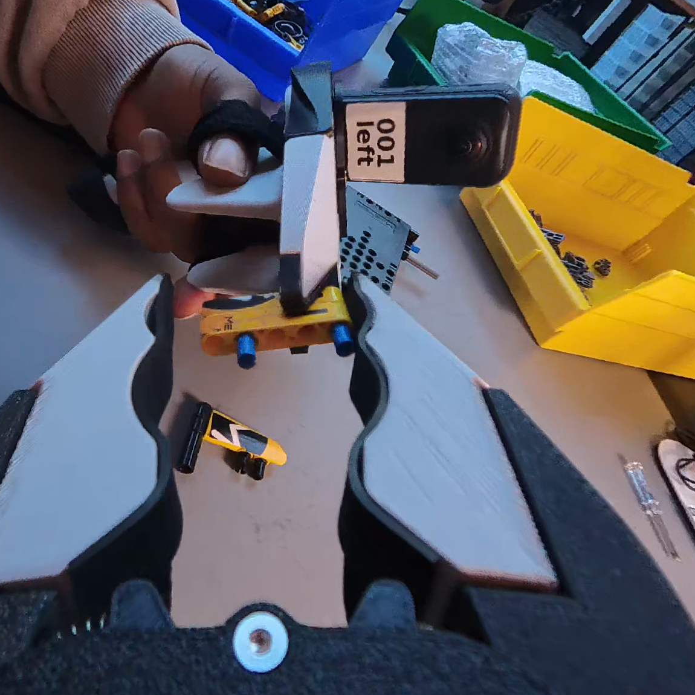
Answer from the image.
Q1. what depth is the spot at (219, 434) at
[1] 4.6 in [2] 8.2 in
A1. [2]

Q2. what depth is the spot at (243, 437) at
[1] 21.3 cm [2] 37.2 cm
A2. [1]

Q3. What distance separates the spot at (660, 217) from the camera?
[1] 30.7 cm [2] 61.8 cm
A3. [2]

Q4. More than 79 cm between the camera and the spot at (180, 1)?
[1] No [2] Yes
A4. [1]

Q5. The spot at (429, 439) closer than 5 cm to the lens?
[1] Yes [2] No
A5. [2]

